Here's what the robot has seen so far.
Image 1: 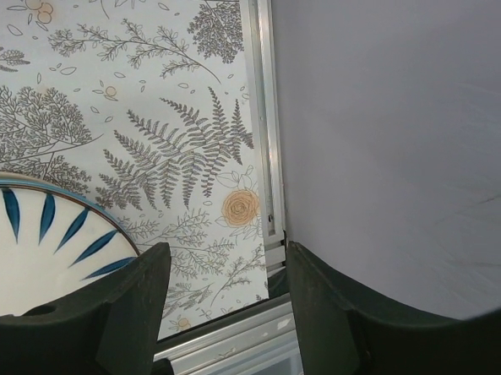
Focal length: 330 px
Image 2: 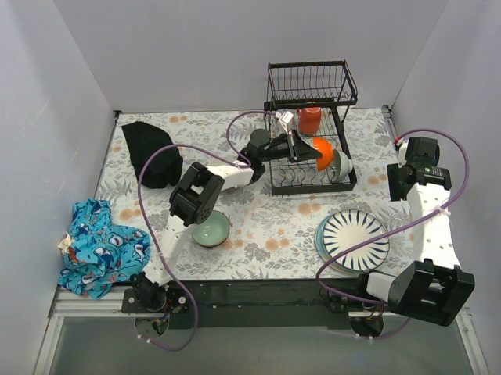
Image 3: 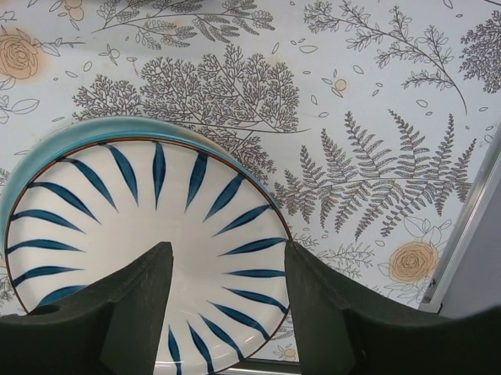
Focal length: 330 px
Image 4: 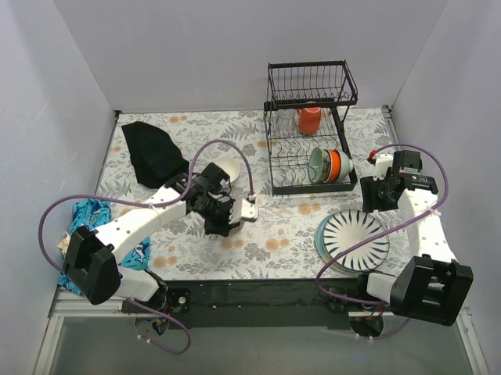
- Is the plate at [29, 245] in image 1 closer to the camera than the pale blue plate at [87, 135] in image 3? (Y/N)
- N.
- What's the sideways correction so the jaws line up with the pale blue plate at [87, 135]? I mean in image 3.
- Left 8.7 cm.
